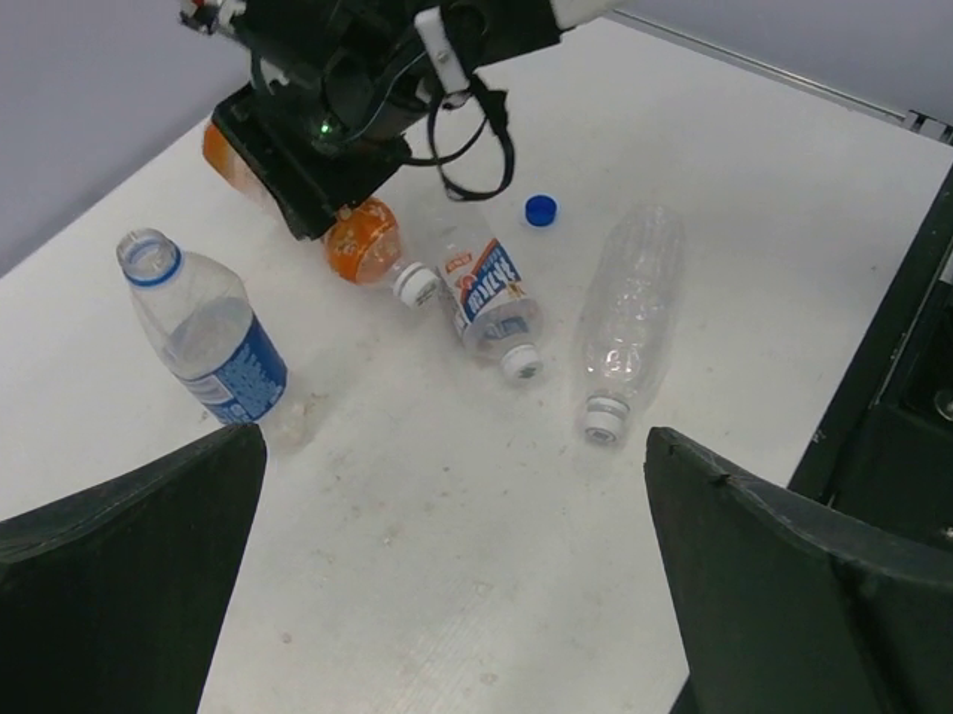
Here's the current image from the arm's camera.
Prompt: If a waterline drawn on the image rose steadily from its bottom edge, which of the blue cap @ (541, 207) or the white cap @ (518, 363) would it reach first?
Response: the white cap

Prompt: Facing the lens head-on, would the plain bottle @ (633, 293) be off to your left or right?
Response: left

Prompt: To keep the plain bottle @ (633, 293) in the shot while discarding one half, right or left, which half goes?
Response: left

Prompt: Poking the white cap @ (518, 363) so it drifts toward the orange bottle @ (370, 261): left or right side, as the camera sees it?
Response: right

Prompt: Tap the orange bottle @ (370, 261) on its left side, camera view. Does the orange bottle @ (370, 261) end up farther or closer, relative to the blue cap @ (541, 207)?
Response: closer

